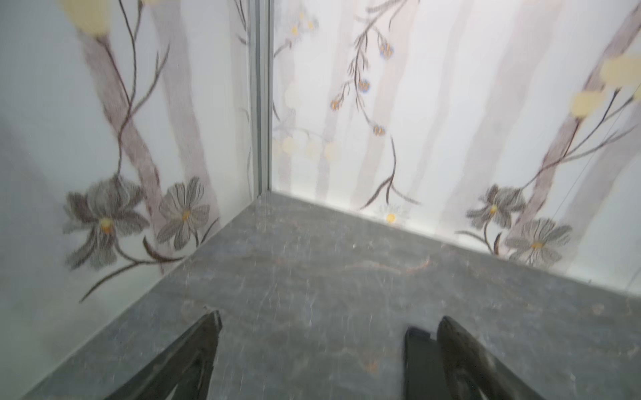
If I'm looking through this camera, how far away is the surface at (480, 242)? Somewhere near 476mm.
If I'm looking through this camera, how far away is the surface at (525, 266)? Somewhere near 422mm.
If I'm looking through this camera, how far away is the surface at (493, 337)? Somewhere near 290mm.
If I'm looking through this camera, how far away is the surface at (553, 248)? Somewhere near 442mm.
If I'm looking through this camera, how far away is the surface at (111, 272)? Somewhere near 276mm.
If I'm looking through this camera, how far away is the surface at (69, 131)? Somewhere near 213mm.
